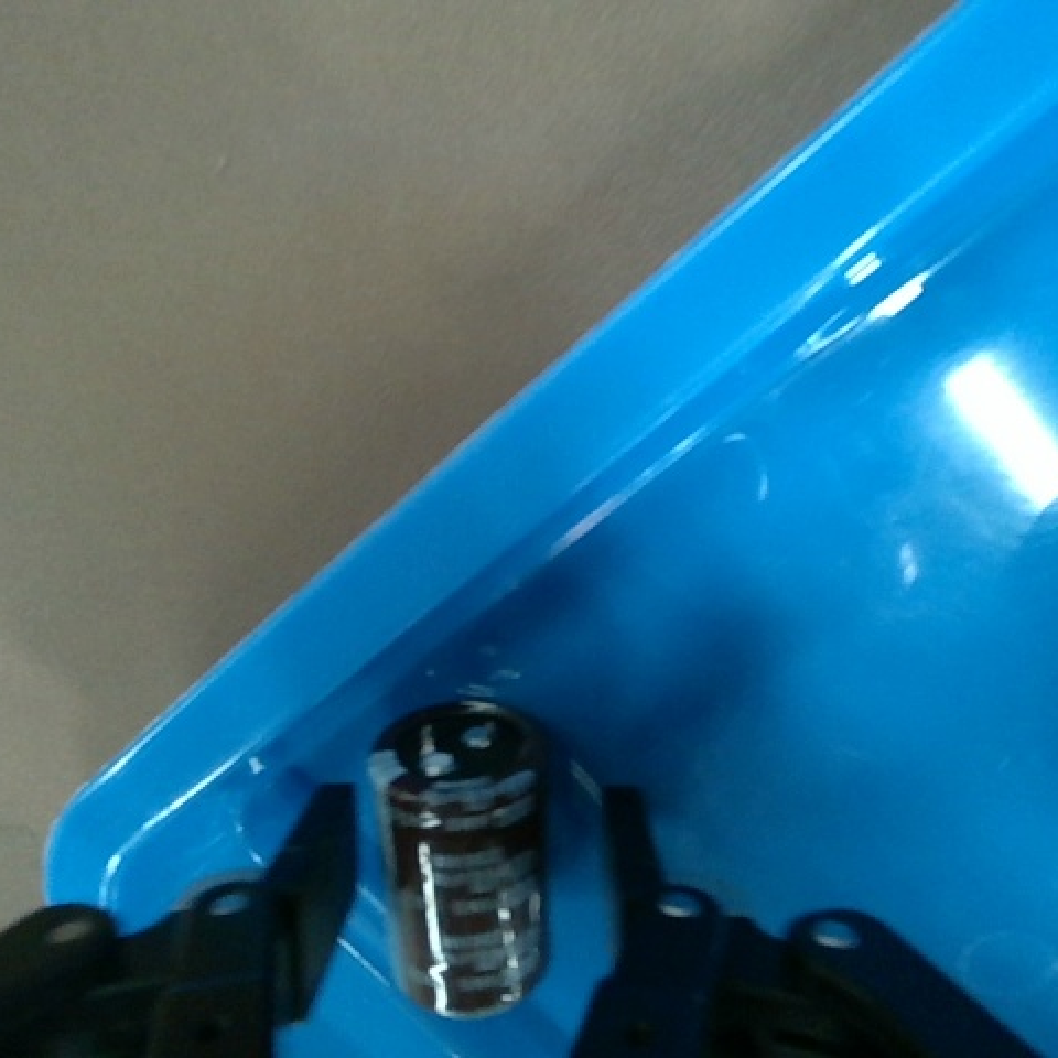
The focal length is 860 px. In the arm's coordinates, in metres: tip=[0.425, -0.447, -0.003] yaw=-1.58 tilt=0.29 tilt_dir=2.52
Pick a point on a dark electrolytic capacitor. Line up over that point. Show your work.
Dark electrolytic capacitor: pixel (461, 871)
Where the gripper would land: (475, 861)
Gap right in the picture: about 0.005 m
Gap up in the picture: about 0.019 m
Picture right, in the arm's axes = (cos(yaw), sin(yaw)) = (cos(-1.58), sin(-1.58)) = (-0.009, -1.000)
Picture up, in the arm's axes = (-sin(yaw), cos(yaw)) = (1.000, -0.009)
Move = gap right * picture right + gap up * picture up = 0.005 * (-0.009, -1.000) + 0.019 * (1.000, -0.009) = (0.019, -0.005) m
Target = tip + move = (0.425, -0.447) + (0.019, -0.005) = (0.444, -0.452) m
Distance to move = sqrt(0.019^2 + (-0.005)^2) = 0.01965 m
Lined up before the move (within 0.02 m)? 0.01965 < 0.02, so yes
